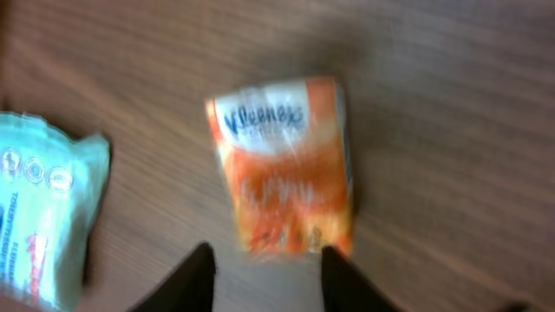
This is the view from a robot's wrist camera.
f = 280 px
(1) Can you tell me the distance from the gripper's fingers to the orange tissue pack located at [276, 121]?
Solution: About 4.8 centimetres.
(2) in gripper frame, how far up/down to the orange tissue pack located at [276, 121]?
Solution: 3.9 centimetres up.
